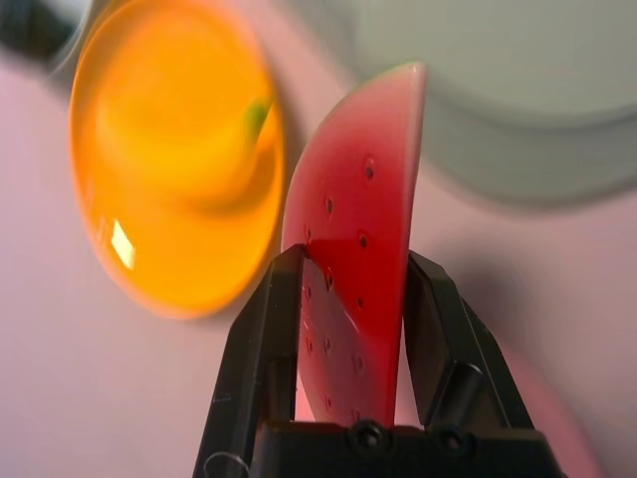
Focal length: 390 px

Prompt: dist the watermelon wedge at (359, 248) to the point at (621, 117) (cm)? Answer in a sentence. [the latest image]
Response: The distance of the watermelon wedge at (359, 248) from the point at (621, 117) is about 11.4 centimeters.

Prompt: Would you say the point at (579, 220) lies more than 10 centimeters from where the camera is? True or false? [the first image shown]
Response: true

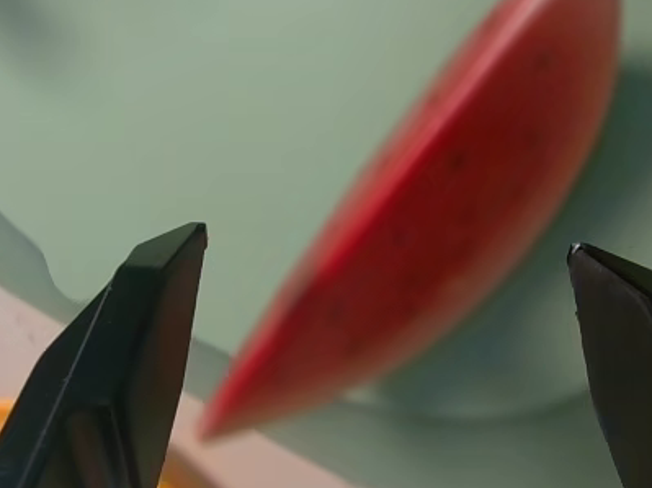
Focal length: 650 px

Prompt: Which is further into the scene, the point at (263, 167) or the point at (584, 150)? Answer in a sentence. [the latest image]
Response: For the point at (263, 167) versus the point at (584, 150), the deeper object is the point at (263, 167).

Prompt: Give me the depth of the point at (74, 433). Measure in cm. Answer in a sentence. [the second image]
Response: Looking through the camera, the point at (74, 433) is about 7.9 centimeters away.

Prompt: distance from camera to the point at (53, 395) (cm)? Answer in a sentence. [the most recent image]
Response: The estimated depth of the point at (53, 395) from the camera is 8.1 centimeters.

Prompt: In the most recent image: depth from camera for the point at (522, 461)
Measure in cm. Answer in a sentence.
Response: The photo places the point at (522, 461) at a depth of 18.3 centimeters.

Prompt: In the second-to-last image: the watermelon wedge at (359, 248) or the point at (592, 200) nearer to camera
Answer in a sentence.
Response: Between the watermelon wedge at (359, 248) and the point at (592, 200), the one that comes first in depth is the watermelon wedge at (359, 248).

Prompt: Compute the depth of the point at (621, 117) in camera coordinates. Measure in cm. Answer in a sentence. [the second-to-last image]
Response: Along the camera's viewing axis, the point at (621, 117) is 13.9 centimeters out.

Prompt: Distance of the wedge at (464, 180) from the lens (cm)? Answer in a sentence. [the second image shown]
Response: The camera sees the wedge at (464, 180) at a depth of 12.9 centimeters.

